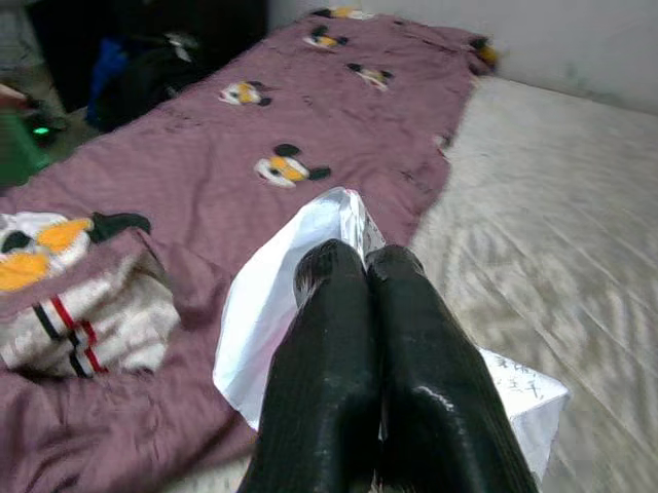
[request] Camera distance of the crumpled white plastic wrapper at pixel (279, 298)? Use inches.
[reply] Somewhere near 4.4 in.
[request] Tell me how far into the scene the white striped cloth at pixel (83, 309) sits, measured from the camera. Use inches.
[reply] Maybe 16.9 in.
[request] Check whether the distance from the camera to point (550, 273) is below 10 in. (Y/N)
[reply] N.
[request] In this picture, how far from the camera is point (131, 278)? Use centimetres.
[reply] Around 45.6 cm.
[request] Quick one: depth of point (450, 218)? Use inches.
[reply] Roughly 28.5 in from the viewpoint.
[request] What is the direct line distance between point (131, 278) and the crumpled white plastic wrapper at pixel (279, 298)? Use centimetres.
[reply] Around 39.7 cm, point to point.
